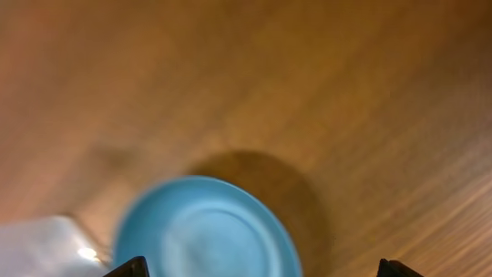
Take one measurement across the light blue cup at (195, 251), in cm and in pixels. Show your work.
Physical size: about 18.8 cm
Endpoints: (114, 251), (295, 251)
Size in the image = 295 - 114 = 181 px
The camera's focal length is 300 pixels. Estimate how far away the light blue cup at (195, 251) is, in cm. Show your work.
Depth = focal length * physical size / size in the image = 300 * 18.8 / 181 = 31.2 cm
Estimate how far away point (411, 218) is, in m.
0.283
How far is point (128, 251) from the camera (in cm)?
31.2
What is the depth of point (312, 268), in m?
0.306
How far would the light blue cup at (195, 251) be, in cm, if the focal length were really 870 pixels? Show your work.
Depth = focal length * physical size / size in the image = 870 * 18.8 / 181 = 90.4 cm
